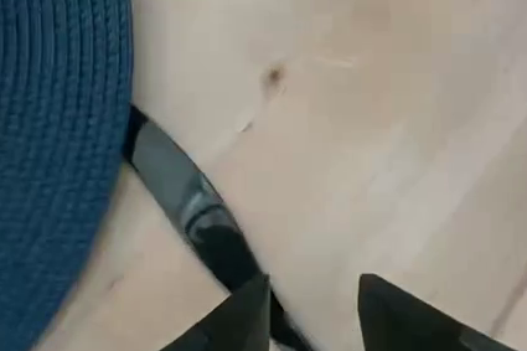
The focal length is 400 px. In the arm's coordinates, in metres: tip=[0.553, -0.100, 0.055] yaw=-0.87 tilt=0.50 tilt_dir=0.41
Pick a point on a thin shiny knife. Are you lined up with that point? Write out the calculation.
Thin shiny knife: at (175, 180)
Where the gripper would land: (279, 280)
Error right in the image ≈ -0.042 m
Error up in the image ≈ 0.039 m
Image right, in the arm's axes = (cos(yaw), sin(yaw)) = (cos(-0.87), sin(-0.87)) = (0.645, -0.764)
Image up, in the arm's axes = (-sin(yaw), cos(yaw)) = (0.764, 0.645)
Move = error right × image right + error up × image up = -0.042 × (0.645, -0.764) + 0.039 × (0.764, 0.645) = (0.003, 0.057) m
New position = tip + move = (0.553, -0.100) + (0.003, 0.057) = (0.556, -0.043) m
Length of the move = √(0.003² + 0.057²) = 0.057 m
Lined up (within 0.02 m)? 0.057 ≥ 0.02, so no
